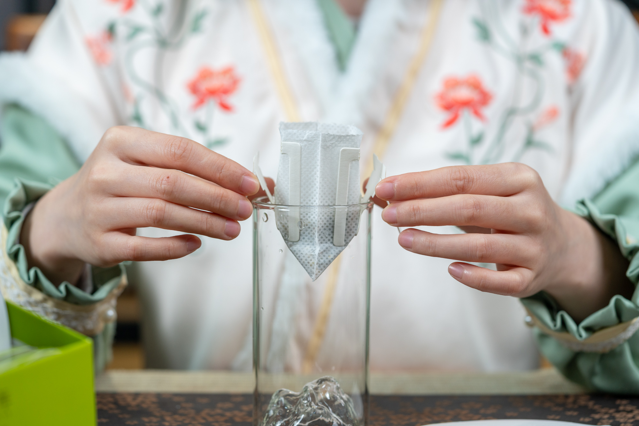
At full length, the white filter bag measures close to 8.5 centimeters.
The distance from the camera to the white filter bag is 39.1 centimeters.
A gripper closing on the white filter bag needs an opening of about 4.7 centimeters.
